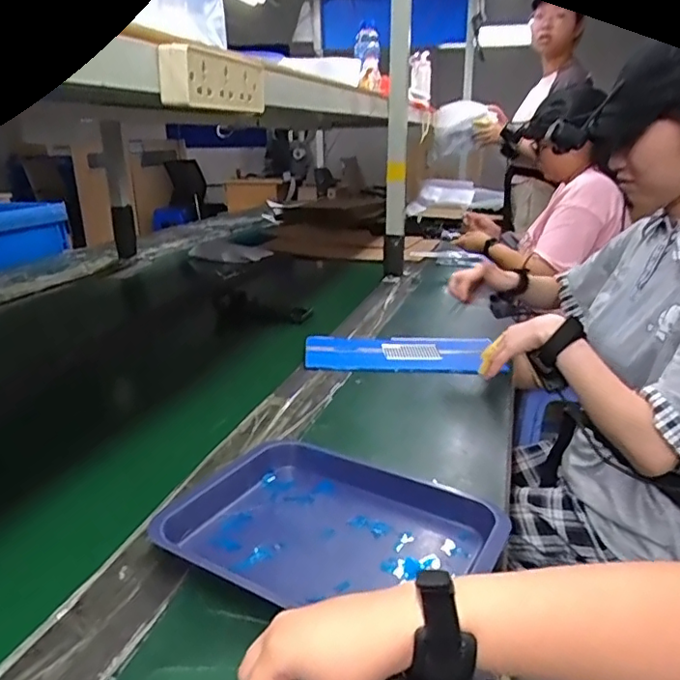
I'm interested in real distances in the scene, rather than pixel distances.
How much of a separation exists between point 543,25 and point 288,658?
211.3 centimetres

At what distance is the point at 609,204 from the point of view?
1386 mm

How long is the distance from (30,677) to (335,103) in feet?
3.462

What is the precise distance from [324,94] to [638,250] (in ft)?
2.175

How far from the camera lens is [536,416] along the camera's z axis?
175.7 cm

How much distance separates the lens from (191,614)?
1.531ft

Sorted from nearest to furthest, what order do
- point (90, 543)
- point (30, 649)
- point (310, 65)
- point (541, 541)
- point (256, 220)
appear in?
1. point (30, 649)
2. point (90, 543)
3. point (541, 541)
4. point (310, 65)
5. point (256, 220)

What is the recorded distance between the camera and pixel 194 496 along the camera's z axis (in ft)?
1.915

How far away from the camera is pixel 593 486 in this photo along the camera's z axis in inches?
36.75

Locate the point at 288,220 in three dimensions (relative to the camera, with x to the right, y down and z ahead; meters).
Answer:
(-0.228, -0.527, 2.564)

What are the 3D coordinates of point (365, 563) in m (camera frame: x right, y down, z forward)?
(0.023, 0.200, 0.518)

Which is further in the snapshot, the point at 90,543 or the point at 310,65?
the point at 310,65

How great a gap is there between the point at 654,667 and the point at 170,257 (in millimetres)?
1823

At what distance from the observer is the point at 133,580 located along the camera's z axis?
0.503 metres

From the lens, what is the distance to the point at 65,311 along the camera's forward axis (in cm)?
149.8

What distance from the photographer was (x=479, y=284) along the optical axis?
3.430 ft

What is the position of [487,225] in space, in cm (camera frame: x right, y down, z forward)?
(45.1, -35.1, 177.8)

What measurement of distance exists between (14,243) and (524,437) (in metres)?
2.027

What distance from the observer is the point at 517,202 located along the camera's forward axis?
229.2 centimetres

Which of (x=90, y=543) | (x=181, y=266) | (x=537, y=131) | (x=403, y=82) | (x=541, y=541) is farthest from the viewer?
(x=181, y=266)

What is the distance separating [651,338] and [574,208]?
0.749m

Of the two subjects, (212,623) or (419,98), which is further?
(419,98)

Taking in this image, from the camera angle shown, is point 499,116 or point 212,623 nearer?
point 212,623
